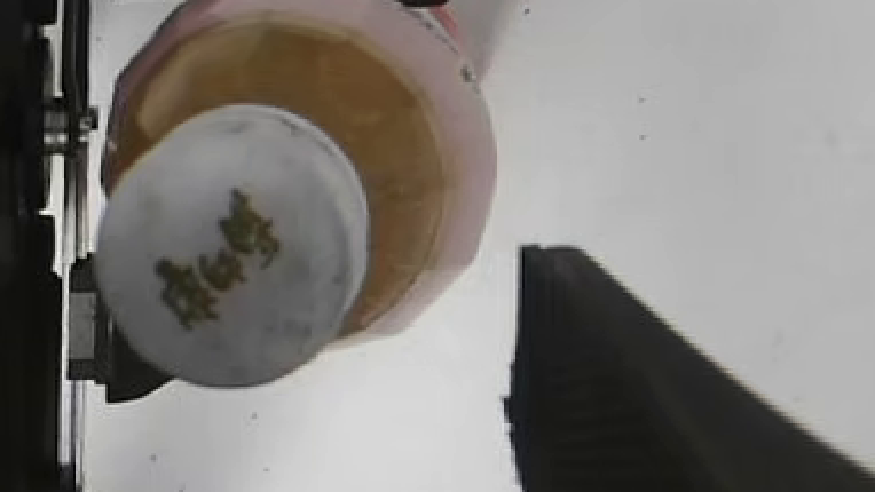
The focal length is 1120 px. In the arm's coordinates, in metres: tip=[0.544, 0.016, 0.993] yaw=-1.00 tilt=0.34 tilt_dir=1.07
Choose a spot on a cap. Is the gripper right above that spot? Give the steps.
Cap: at (230, 246)
Spot straight below the gripper: (269, 335)
Gap right in the picture ~ 0.000 m
Gap up in the picture ~ 0.014 m
Picture right, in the arm's axes = (cos(yaw), sin(yaw)) = (cos(-1.00), sin(-1.00)) = (0.540, -0.841)
Picture up, in the arm's axes = (-sin(yaw), cos(yaw)) = (0.841, 0.540)
Move = gap right * picture right + gap up * picture up = 0.000 * (0.540, -0.841) + 0.014 * (0.841, 0.540) = (0.012, 0.008) m
Target = tip + move = (0.544, 0.016) + (0.012, 0.008) = (0.556, 0.024) m
Distance to move = sqrt(0.012**2 + 0.008**2) = 0.014 m
Lined up (within 0.02 m)? 0.014 < 0.02, so yes
